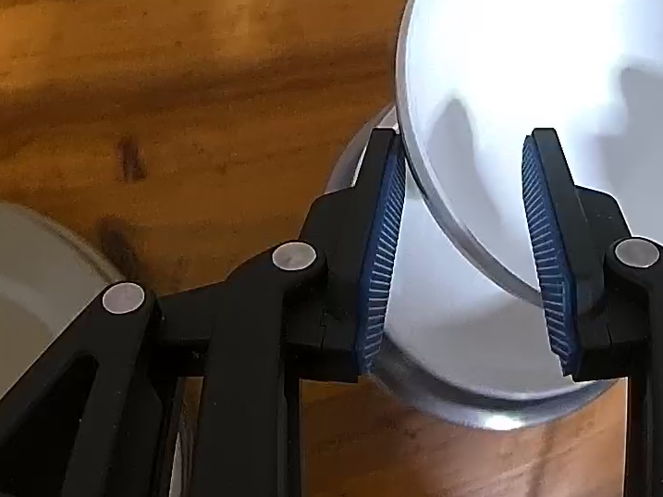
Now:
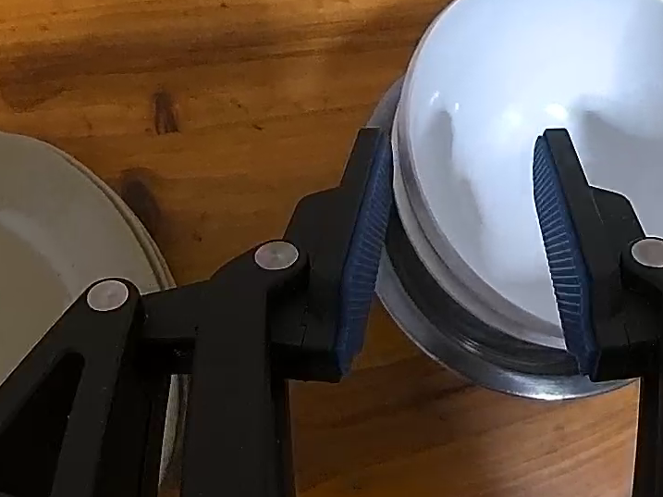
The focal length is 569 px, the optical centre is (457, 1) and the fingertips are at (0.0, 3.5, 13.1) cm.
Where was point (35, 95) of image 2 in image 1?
[6, 147]
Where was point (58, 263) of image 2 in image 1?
[48, 318]
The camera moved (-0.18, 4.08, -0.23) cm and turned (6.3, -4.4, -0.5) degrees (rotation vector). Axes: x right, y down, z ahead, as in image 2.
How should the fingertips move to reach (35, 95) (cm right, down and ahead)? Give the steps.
In image 1: (6, 147)
Lens distortion: too large to triangulate
Depth: about 18.8 cm
Right of the camera: about -17.7 cm
Down from the camera: about 4.0 cm
Offset = (right, down, depth) - fingertips = (-17.7, 4.0, 18.8) - (0.0, 3.5, 13.1) = (-17.7, 0.5, 5.7) cm
Between the fingers? no
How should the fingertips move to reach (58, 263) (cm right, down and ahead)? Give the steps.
In image 1: (48, 318)
Lens distortion: too large to triangulate
Depth: about 13.1 cm
Right of the camera: about -12.4 cm
Down from the camera: about 8.2 cm
Offset = (right, down, depth) - fingertips = (-12.4, 8.2, 13.1) - (0.0, 3.5, 13.1) = (-12.4, 4.7, 0.0) cm
Between the fingers? no
